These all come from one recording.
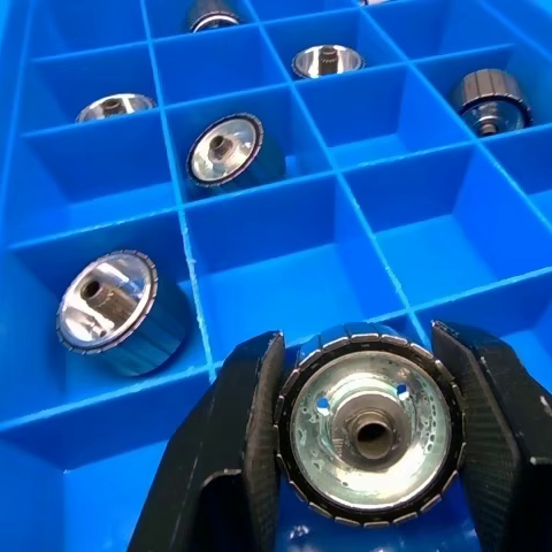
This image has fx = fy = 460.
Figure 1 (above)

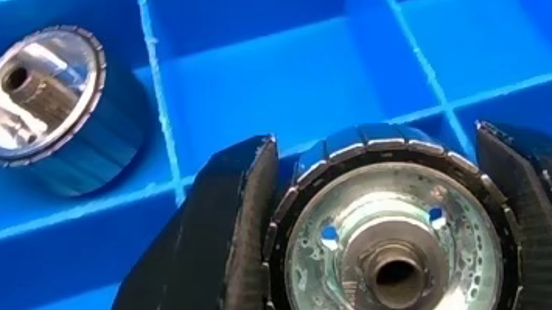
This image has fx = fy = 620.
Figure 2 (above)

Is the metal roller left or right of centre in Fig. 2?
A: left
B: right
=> A
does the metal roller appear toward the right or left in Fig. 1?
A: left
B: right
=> A
